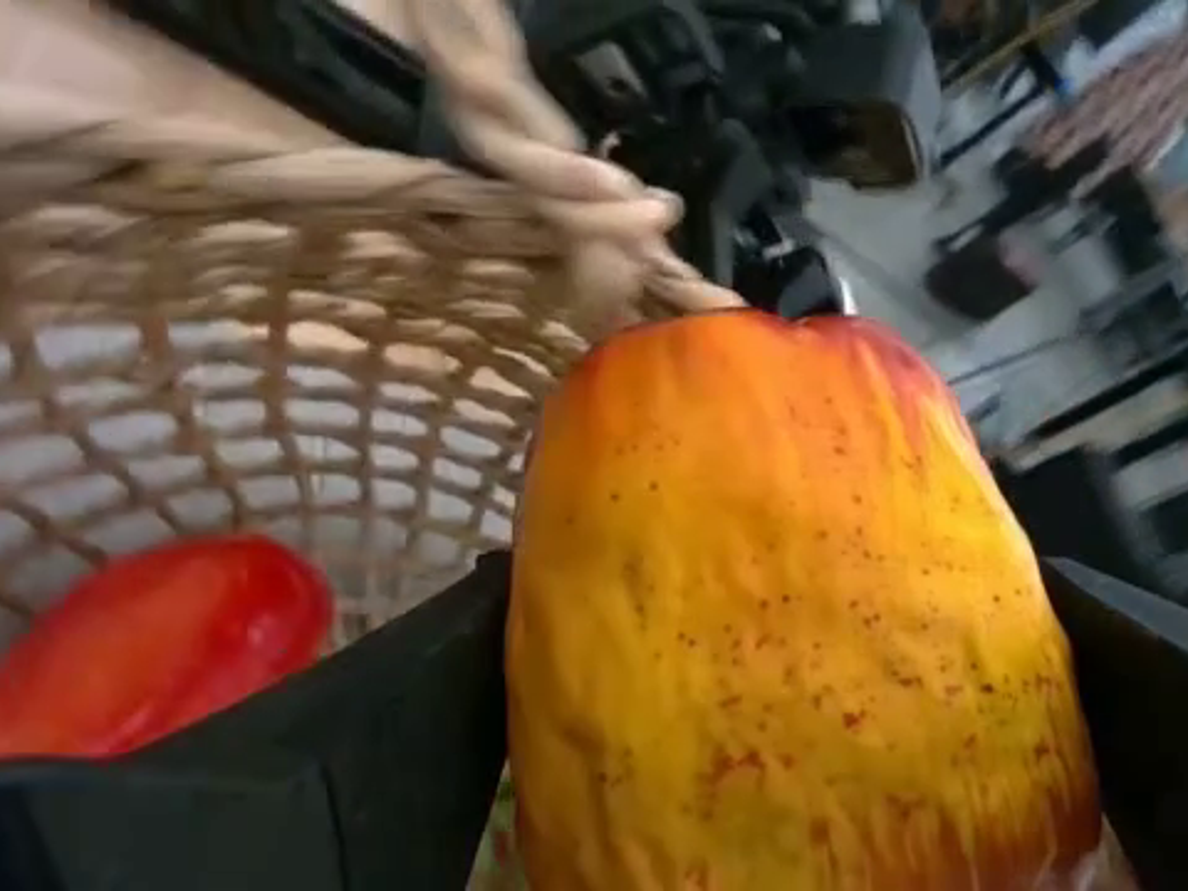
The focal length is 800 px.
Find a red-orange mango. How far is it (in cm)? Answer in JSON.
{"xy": [783, 617], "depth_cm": 7.8}
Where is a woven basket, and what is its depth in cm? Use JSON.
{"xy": [226, 372], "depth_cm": 22.0}
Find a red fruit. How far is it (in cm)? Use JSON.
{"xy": [132, 649], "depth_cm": 18.5}
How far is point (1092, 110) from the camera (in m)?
4.038
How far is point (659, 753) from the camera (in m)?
0.075
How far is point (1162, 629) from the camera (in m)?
0.081
